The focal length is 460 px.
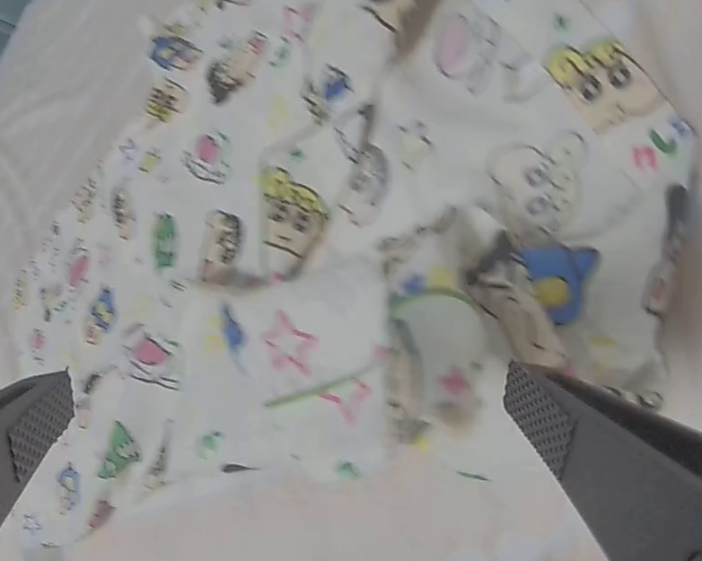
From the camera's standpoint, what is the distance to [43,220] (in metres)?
0.519

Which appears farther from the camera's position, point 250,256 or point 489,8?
point 250,256

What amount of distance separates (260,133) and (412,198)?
0.386 ft

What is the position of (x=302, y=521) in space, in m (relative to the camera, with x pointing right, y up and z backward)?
(-0.021, -0.125, -0.237)

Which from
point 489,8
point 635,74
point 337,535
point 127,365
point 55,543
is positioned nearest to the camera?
point 635,74

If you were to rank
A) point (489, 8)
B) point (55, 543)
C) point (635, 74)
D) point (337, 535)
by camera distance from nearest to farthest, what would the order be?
point (635, 74)
point (489, 8)
point (337, 535)
point (55, 543)

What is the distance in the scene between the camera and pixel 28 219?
22.10 inches

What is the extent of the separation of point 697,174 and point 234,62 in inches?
11.39

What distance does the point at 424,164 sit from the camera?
20.4 cm

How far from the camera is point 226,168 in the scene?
29.5 centimetres

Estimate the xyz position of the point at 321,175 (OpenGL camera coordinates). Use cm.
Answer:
(-1.5, 5.5, -24.5)

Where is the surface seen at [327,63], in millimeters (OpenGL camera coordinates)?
(-11, 115, -230)

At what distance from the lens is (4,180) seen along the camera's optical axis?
0.688 m

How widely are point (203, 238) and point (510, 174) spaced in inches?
7.85

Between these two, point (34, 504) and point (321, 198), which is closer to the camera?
point (321, 198)

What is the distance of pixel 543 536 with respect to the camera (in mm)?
178

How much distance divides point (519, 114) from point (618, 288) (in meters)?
0.085

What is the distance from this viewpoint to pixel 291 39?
27.2cm

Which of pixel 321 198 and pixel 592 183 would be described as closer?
pixel 592 183

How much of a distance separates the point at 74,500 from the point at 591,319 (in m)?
0.408

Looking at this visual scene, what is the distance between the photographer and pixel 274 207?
0.244 m

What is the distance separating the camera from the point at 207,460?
255 mm

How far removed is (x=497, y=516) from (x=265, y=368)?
4.72 inches
